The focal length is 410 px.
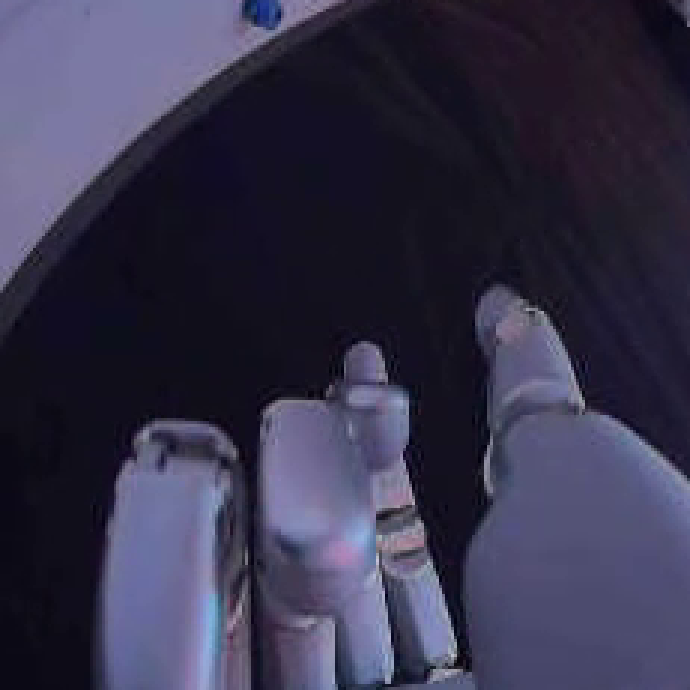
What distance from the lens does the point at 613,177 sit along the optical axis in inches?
40.26

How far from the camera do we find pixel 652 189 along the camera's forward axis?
1.119 meters

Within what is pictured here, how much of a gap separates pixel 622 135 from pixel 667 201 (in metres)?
0.287

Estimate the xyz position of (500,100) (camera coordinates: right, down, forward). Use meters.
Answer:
(0.351, -0.508, 0.897)

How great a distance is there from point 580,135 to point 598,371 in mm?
610

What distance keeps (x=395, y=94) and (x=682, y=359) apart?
3.458 ft

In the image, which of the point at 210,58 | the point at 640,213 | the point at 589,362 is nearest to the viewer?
the point at 210,58

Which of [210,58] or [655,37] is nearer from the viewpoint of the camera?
[210,58]

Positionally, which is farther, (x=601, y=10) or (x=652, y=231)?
(x=601, y=10)

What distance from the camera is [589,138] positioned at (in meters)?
1.021

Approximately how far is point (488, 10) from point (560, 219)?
574mm

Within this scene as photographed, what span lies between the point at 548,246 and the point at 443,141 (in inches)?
12.12

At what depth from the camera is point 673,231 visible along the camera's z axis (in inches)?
43.77

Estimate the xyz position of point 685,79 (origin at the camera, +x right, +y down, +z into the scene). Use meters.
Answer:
(1.922, -1.475, 1.695)

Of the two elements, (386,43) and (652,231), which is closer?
(386,43)

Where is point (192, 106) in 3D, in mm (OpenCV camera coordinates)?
(-113, -136, 271)

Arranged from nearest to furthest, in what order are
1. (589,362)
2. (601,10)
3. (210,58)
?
(210,58), (589,362), (601,10)

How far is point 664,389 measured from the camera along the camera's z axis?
87.4 centimetres

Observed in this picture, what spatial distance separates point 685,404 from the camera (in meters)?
0.899

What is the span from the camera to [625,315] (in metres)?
0.881

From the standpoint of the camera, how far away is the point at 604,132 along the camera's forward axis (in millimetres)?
1074

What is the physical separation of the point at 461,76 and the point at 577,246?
0.440 meters

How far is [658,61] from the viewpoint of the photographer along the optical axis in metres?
1.582
